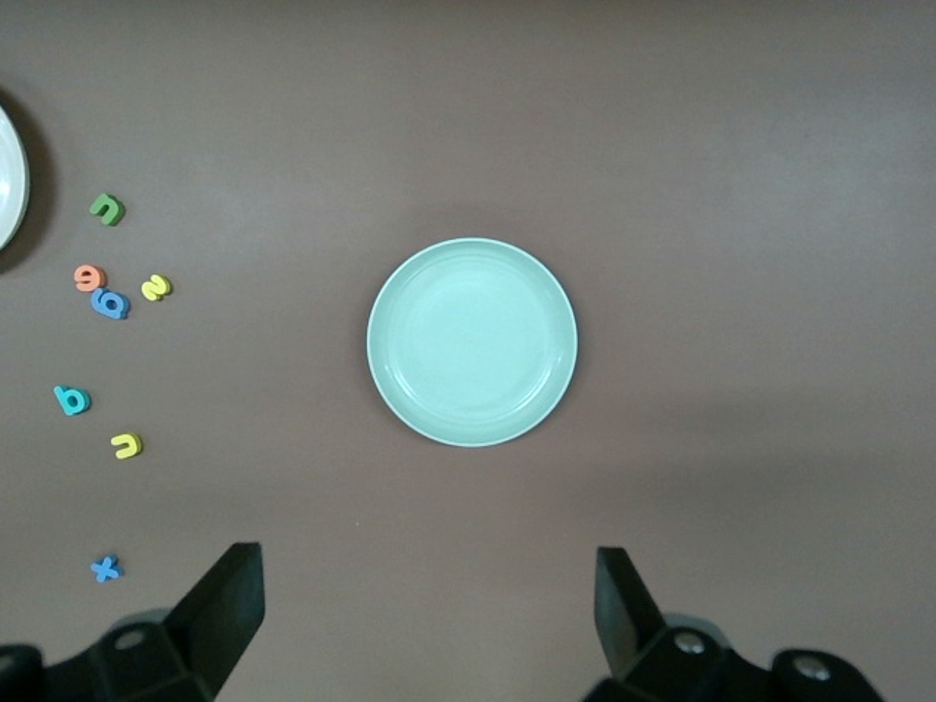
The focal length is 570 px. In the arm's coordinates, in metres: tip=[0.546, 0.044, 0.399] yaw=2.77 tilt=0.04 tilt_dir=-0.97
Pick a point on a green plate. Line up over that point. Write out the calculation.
Green plate: at (473, 340)
Going straight down, the gripper lands at: (468, 375)
Error right in the image ≈ 0.005 m
Error up in the image ≈ 0.035 m
Image right, in the arm's axes = (cos(yaw), sin(yaw)) = (cos(2.77), sin(2.77)) = (-0.932, 0.363)
Image up, in the arm's axes = (-sin(yaw), cos(yaw)) = (-0.363, -0.932)
Move = error right × image right + error up × image up = 0.005 × (-0.932, 0.363) + 0.035 × (-0.363, -0.932) = (-0.017, -0.031) m
New position = tip + move = (0.546, 0.044) + (-0.017, -0.031) = (0.529, 0.013) m
Length of the move = √((-0.017)² + (-0.031)²) = 0.035 m
Lined up before moving (within 0.02 m)? 0.035 ≥ 0.02, so no
